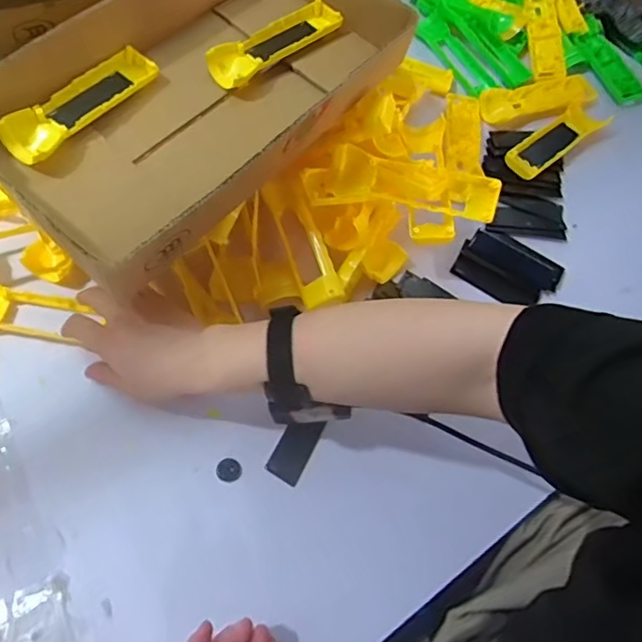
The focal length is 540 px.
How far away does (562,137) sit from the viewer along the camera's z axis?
703 millimetres

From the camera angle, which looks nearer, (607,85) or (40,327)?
(40,327)

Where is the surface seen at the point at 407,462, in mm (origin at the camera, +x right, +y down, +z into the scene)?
(74, 119, 512)

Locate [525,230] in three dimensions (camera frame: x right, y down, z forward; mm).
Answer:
(236, -110, 644)

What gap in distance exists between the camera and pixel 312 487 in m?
0.509

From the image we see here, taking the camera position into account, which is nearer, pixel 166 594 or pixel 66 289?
pixel 166 594

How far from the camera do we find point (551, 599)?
0.435m

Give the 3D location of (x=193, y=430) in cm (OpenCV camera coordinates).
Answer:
(-12.1, 9.9, 51.8)

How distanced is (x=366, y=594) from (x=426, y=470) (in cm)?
10.9

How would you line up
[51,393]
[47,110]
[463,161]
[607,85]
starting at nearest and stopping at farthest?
[47,110]
[51,393]
[463,161]
[607,85]

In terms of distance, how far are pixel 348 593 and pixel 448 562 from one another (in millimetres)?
84

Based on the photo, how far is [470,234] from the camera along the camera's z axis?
2.081 feet

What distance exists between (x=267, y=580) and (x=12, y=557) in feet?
0.689

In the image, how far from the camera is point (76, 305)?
519mm

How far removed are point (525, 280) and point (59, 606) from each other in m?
0.532

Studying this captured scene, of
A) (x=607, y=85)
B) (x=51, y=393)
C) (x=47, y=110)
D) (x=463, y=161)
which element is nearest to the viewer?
(x=47, y=110)

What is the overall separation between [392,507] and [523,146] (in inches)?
17.61

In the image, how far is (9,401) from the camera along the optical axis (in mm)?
490

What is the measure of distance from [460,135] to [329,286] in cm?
29.6

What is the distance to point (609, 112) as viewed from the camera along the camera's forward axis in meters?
0.756

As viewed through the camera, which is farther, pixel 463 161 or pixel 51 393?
pixel 463 161

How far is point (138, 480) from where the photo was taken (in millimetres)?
496

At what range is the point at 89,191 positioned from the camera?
0.452m
